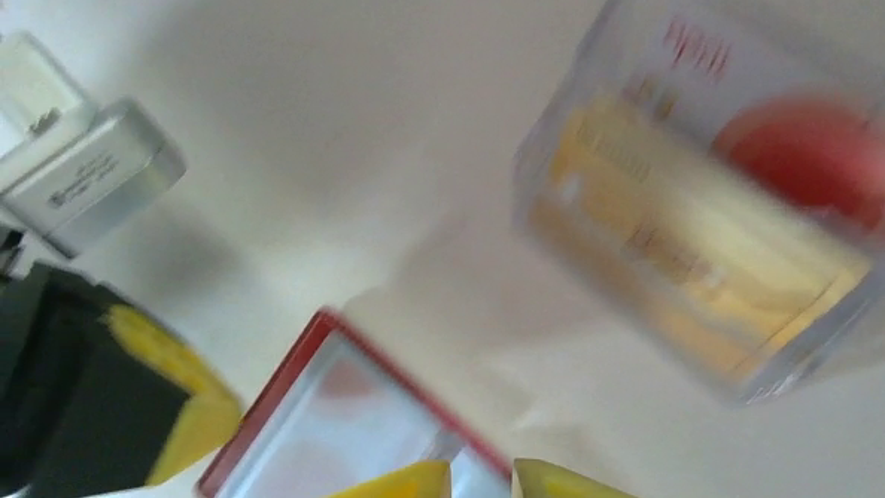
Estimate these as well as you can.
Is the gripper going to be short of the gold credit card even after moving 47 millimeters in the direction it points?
Yes
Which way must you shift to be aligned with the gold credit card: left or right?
right
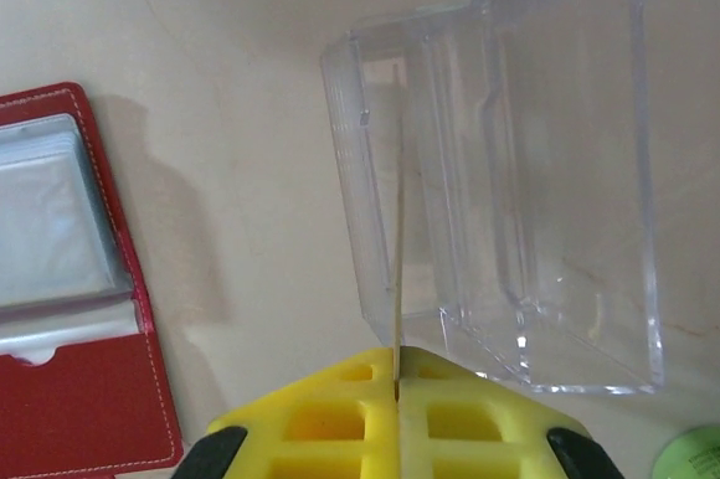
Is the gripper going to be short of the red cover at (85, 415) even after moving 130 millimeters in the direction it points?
No
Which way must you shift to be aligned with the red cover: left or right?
left
